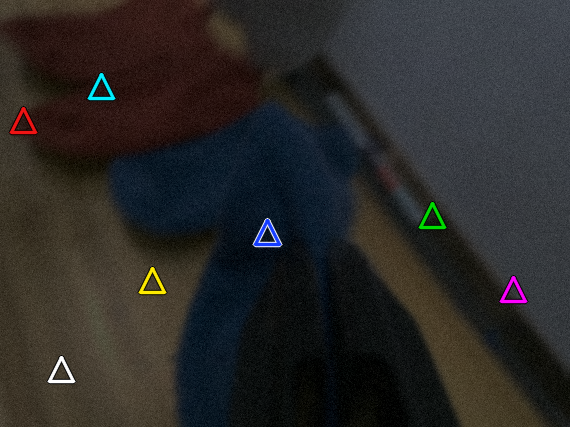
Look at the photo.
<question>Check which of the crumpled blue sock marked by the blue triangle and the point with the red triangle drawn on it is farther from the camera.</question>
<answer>the point with the red triangle drawn on it</answer>
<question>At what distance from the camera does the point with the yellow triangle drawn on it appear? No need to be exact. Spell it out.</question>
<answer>one hundred eighty-eight millimetres</answer>
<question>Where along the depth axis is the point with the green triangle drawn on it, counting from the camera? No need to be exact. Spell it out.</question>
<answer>one thousand seventy-three millimetres</answer>
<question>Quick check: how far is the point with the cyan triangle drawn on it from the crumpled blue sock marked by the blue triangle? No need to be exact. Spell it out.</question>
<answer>one hundred ninety-four millimetres</answer>
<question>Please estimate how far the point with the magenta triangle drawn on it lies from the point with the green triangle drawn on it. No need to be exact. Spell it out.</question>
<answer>two hundred ninety-three millimetres</answer>
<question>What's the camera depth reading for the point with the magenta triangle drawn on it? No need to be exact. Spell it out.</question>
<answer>nine hundred four millimetres</answer>
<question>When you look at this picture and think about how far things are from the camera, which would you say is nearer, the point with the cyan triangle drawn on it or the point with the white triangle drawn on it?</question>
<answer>the point with the white triangle drawn on it</answer>
